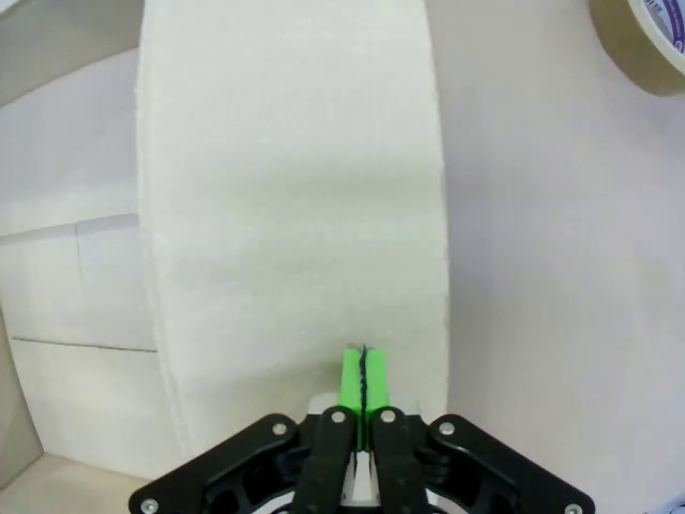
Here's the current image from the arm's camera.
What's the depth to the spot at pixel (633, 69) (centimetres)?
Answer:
Around 18.8 centimetres.
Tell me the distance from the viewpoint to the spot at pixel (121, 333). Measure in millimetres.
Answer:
Around 245 millimetres.
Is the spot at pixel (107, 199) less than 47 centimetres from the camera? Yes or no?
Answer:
Yes.
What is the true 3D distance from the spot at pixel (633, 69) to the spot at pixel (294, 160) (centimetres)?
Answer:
Around 25.5 centimetres.
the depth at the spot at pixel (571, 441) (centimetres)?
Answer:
Around 23.8 centimetres.
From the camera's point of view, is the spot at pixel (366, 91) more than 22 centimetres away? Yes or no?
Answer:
No.
